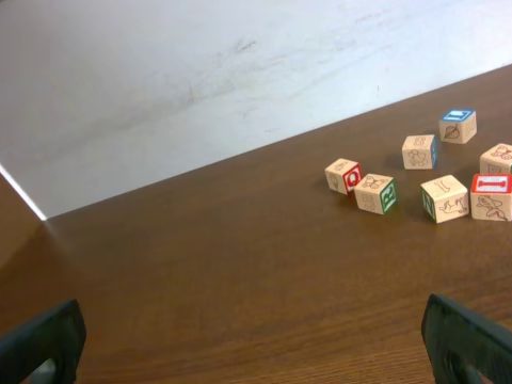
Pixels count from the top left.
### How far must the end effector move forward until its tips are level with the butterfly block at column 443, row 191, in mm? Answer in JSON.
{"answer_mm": 216}

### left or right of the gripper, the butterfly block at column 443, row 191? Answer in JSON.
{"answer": "right"}

